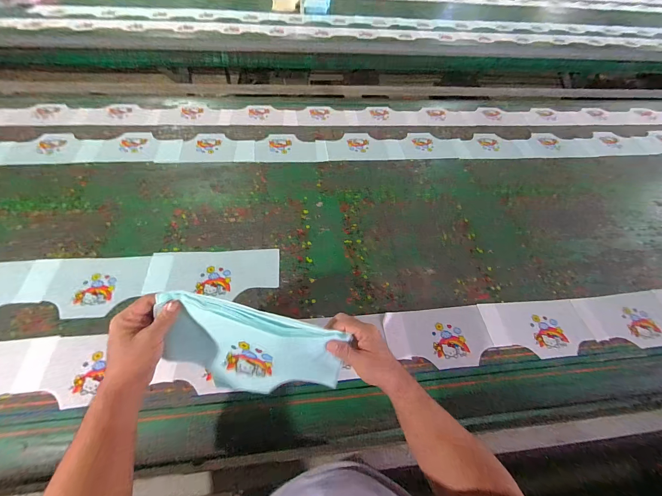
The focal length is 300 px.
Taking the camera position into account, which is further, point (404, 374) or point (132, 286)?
point (132, 286)

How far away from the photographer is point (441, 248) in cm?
80.5

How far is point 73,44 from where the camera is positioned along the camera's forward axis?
1.474 m

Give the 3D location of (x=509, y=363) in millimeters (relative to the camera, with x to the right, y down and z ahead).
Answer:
(396, 258, 661)

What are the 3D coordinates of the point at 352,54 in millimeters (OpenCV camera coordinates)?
(133, -1176, 1800)

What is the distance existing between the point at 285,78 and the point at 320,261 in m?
1.625

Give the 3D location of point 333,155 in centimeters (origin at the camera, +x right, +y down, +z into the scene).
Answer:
(0.8, -31.7, 101.2)

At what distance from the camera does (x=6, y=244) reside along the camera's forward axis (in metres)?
0.739

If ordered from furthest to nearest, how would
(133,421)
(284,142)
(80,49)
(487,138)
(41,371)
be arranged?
(80,49)
(487,138)
(284,142)
(41,371)
(133,421)

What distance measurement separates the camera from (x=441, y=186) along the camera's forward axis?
0.959 m

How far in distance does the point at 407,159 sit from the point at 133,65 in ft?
5.035

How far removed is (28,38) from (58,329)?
5.724ft

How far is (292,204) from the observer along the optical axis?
86.5 cm

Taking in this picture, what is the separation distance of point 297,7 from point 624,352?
7.093 feet

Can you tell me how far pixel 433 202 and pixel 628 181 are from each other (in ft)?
2.284

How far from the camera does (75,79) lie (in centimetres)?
153.7

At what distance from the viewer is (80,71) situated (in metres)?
1.533

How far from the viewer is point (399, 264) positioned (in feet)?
2.534

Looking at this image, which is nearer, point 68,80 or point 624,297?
point 624,297

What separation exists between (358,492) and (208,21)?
1.991 metres

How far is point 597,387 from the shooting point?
2.149ft

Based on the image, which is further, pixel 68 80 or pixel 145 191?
pixel 68 80

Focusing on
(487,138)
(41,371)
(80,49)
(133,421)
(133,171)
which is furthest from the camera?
(80,49)
